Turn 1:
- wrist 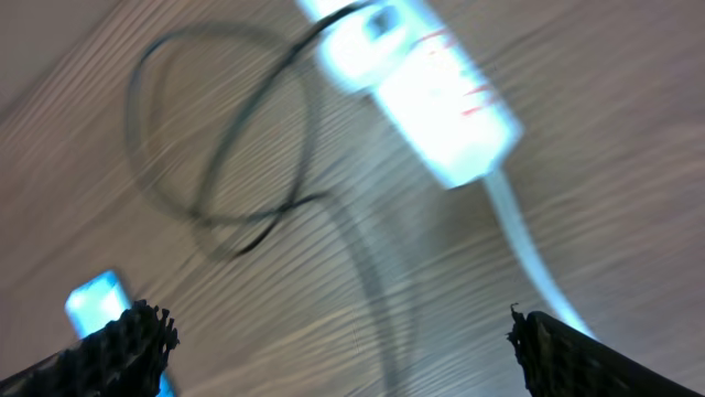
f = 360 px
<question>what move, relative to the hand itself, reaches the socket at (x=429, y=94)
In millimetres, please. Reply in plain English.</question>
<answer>The TCP reaches the socket at (x=429, y=94) after a tool-frame translation of 60 mm to the right, 29 mm up and 213 mm forward.</answer>
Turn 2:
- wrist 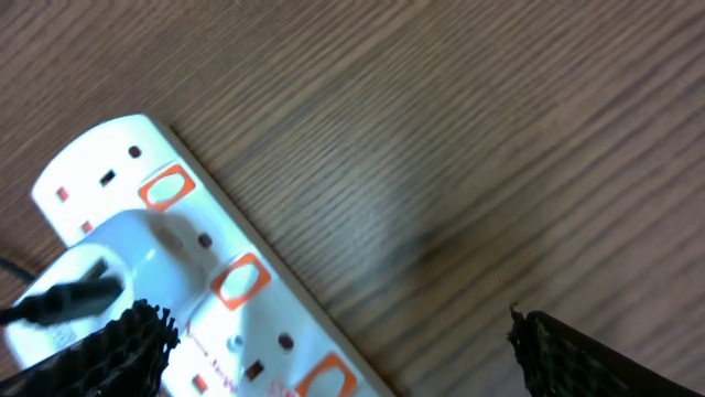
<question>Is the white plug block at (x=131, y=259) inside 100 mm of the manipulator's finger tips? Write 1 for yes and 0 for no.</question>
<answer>1</answer>
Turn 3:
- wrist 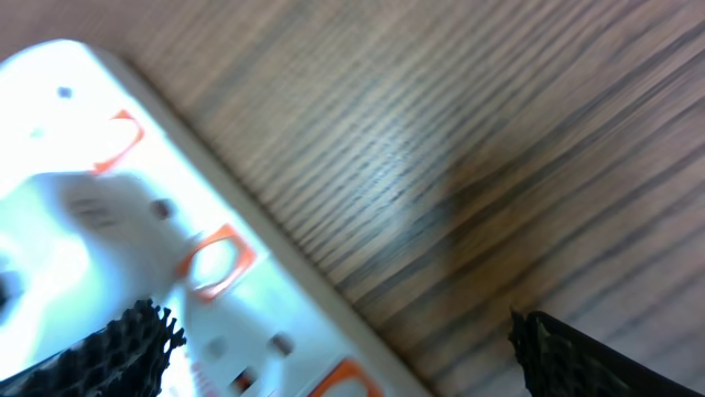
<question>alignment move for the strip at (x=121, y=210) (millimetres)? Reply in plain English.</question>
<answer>The end effector points straight at the strip at (x=121, y=210) after shifting 63 mm to the left and 27 mm up.</answer>
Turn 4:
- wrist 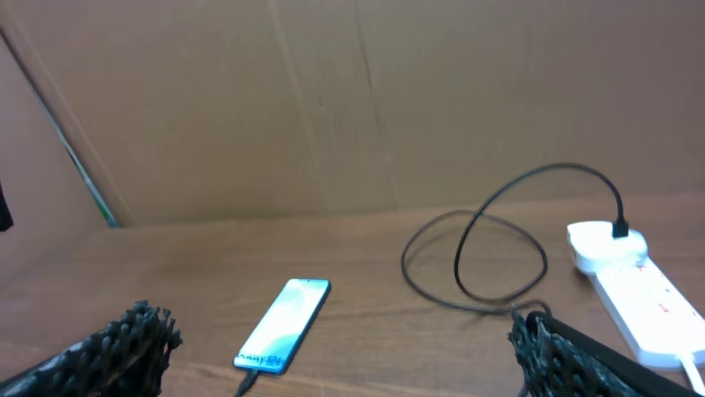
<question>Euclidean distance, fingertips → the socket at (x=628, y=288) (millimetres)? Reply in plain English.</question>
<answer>The separation between the fingertips and the socket at (x=628, y=288) measures 405 mm.</answer>
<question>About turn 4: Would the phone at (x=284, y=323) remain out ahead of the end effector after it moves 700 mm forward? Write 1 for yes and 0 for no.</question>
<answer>0</answer>
